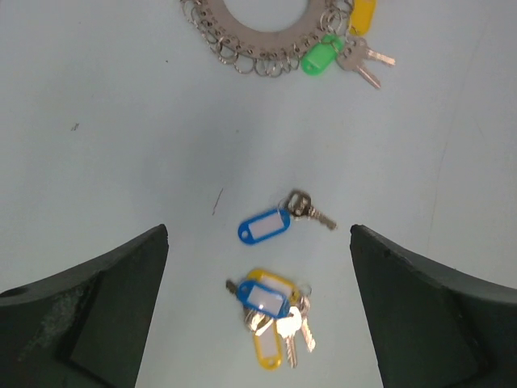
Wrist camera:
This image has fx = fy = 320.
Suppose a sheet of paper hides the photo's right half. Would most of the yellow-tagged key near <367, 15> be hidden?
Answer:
yes
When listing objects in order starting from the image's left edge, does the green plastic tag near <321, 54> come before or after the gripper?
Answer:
after
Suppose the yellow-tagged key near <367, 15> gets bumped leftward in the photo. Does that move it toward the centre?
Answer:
yes
